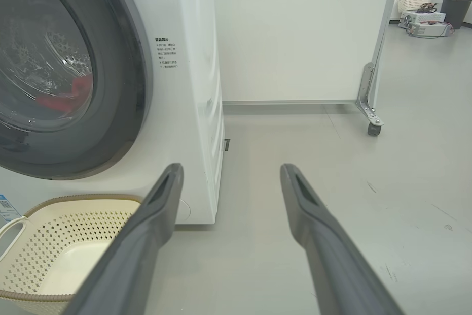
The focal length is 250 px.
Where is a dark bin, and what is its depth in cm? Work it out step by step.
Position in the image: (457, 9)
Opposite edges: (442, 3), (465, 14)
Size in the image = √((465 - 442)² + (14 - 3)²) = 25 px
True size ≈ 20.8 cm
Depth = focal length × true size / size in the image = 250 × 20.8 / 25 = 208.0 cm
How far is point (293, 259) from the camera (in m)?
0.525
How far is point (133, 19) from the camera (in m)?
0.312
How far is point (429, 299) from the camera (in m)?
0.442
